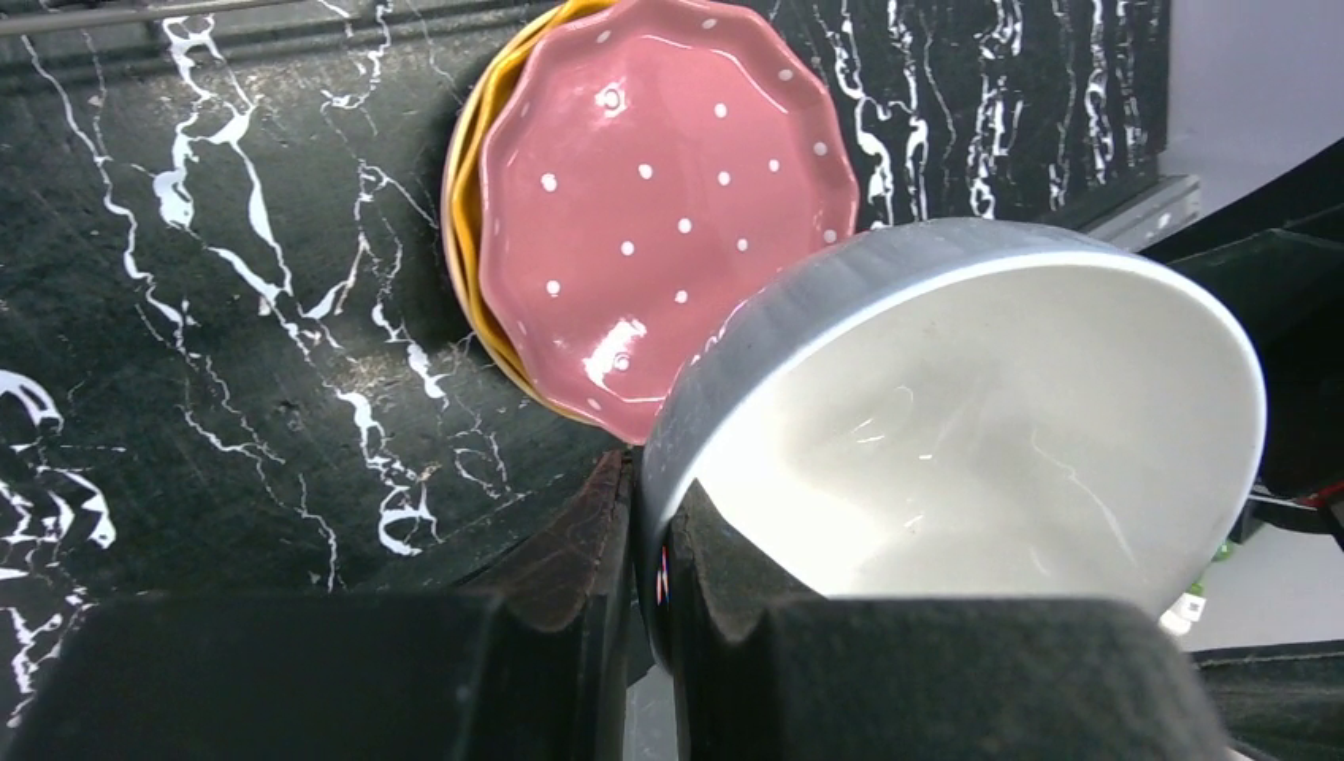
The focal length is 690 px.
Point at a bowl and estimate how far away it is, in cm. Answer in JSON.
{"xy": [964, 419], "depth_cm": 16.5}
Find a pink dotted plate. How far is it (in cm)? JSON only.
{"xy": [669, 186], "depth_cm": 31.2}
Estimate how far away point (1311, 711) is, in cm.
11.7
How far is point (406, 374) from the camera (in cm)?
31.7
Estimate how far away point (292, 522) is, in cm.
30.5
